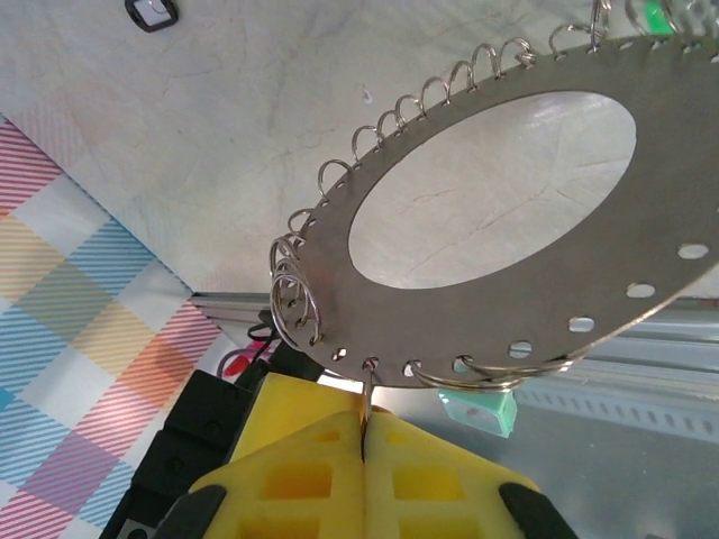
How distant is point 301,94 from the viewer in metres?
0.261

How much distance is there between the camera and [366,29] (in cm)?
20.8

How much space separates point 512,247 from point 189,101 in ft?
0.822

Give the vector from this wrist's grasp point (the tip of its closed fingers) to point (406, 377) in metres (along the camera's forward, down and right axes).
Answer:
(0.011, -0.010, 0.011)

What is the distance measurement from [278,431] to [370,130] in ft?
0.631

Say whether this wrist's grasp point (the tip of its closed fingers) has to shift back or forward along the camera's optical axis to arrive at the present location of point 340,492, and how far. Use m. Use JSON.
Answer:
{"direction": "back", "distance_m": 0.031}

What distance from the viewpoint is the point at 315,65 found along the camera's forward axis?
239 millimetres

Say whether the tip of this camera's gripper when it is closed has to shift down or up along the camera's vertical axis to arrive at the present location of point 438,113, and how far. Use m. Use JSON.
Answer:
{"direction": "up", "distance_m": 0.108}

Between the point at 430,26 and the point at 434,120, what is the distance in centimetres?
4.0

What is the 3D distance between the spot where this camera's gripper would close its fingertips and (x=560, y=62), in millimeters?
156

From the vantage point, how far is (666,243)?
88 mm

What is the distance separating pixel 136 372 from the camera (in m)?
0.688

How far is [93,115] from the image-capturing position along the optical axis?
0.417m

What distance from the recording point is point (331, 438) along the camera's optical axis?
0.080 metres

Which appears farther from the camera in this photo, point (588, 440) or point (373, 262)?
point (588, 440)

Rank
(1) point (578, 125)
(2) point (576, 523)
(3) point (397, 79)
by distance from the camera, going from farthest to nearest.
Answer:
(2) point (576, 523), (3) point (397, 79), (1) point (578, 125)

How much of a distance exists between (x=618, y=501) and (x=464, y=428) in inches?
6.82

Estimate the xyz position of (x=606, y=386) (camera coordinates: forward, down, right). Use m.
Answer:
(0.325, 0.086, 0.187)

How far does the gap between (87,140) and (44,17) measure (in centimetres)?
15.1

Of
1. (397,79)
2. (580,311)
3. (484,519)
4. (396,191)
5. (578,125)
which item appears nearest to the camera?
(484,519)

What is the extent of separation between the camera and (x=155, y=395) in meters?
0.705

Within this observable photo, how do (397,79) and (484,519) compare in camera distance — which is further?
(397,79)

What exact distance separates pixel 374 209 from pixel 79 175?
455 millimetres

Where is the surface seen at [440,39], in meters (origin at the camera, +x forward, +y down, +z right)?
(0.194, -0.102, 0.038)

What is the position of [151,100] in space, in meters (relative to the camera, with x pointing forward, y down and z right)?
(0.347, -0.135, -0.161)

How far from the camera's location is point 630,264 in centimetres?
9.0

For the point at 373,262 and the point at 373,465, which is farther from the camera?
the point at 373,262
